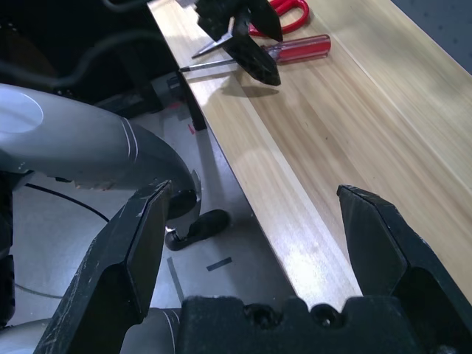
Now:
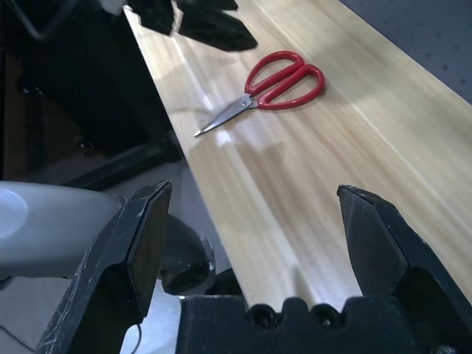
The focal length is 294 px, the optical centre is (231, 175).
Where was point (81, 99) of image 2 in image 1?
[60, 38]
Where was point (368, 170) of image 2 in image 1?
[343, 87]
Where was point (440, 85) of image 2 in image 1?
[407, 20]
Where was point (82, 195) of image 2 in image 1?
[88, 108]
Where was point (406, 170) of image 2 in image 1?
[374, 88]
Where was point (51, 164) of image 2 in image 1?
hidden
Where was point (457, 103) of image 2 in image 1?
[420, 35]
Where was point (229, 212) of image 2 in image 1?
[225, 120]
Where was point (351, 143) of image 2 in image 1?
[330, 65]
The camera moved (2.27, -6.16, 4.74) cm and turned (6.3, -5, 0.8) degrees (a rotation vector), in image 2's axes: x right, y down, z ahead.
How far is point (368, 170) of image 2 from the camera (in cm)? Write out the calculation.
In image 1: (343, 87)
Lens distortion: small
With the camera's turn undone = (343, 87) rotated by (-6.3, 5, -0.8) degrees = (369, 117)
Disparity in y = 117 - 170 = -53 px
Pixels from centre = 117 - 175 = -58 px
Depth = (focal length * move down - pixels from centre * move ahead) / disparity = (294 * (-6.16) - (-58) * 4.74) / (-53) = (-1811.04 - (-274.92)) / (-53) = -1536.12 / (-53) = 29.0 cm
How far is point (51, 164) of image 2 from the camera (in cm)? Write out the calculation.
In image 1: hidden, so can't triangulate
Estimated depth ~ 113.3 cm
